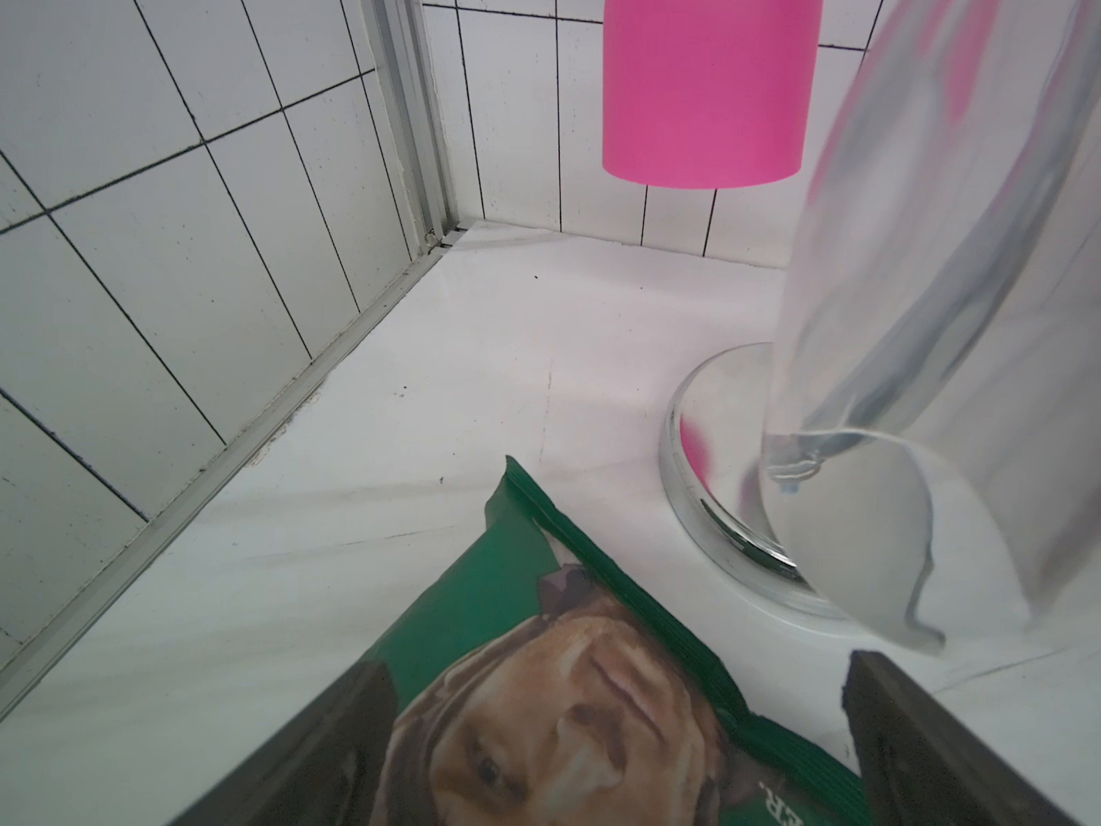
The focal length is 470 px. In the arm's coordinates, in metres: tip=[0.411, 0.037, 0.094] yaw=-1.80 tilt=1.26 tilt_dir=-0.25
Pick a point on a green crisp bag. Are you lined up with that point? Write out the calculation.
Green crisp bag: pixel (560, 643)
Where the gripper would land if lowered vertically: (589, 719)
Error right in the picture ≈ -0.008 m
Error up in the picture ≈ 0.018 m
Picture right, in the arm's axes = (cos(yaw), sin(yaw)) = (cos(-1.80), sin(-1.80)) = (-0.227, -0.974)
Picture up, in the arm's axes = (-sin(yaw), cos(yaw)) = (0.974, -0.227)
Move = error right × picture right + error up × picture up = -0.008 × (-0.227, -0.974) + 0.018 × (0.974, -0.227) = (0.019, 0.004) m
Target = tip + move = (0.411, 0.037) + (0.019, 0.004) = (0.430, 0.041) m
Distance to move = √(0.019² + 0.004²) = 0.019 m
Lined up (within 0.02 m)? 0.019 < 0.02, so yes
